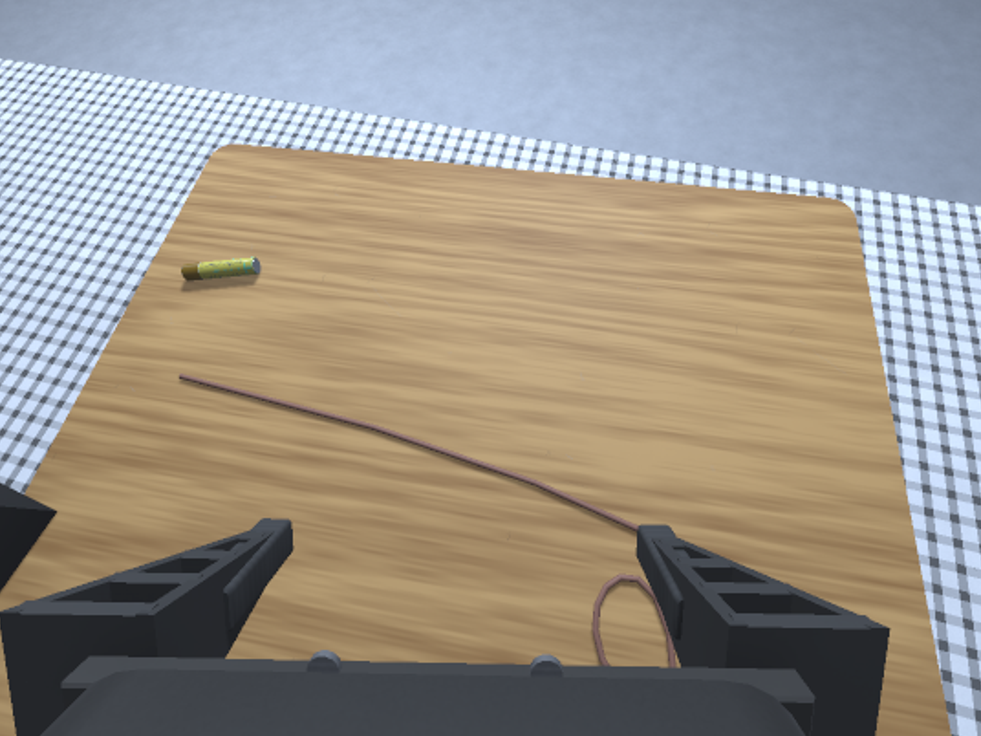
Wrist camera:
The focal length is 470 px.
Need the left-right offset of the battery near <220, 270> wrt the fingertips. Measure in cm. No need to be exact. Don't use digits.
Sixteen centimetres to the left
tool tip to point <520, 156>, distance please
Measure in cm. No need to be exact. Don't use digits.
Twenty-seven centimetres
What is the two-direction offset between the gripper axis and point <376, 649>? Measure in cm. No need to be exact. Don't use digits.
Five centimetres to the left / ten centimetres down
